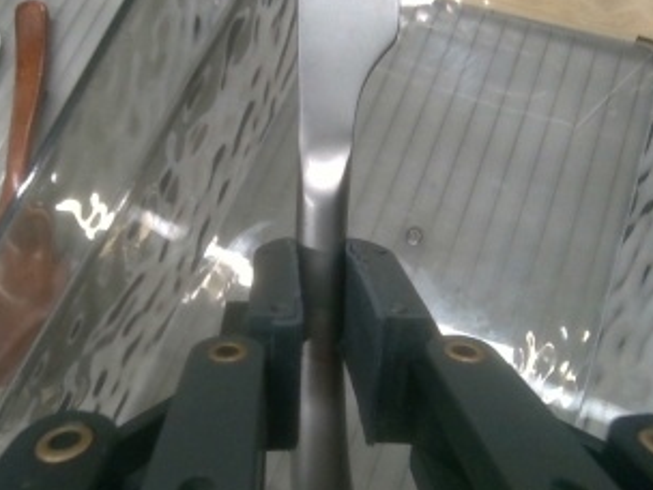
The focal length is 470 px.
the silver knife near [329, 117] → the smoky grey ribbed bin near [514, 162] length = 14.2 cm
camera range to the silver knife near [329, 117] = 8.7 cm
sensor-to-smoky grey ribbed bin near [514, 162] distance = 20.5 cm
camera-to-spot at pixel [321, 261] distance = 8.9 cm
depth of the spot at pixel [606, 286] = 19.0 cm
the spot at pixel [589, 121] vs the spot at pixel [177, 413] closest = The spot at pixel [177, 413]
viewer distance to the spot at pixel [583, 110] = 21.3 cm
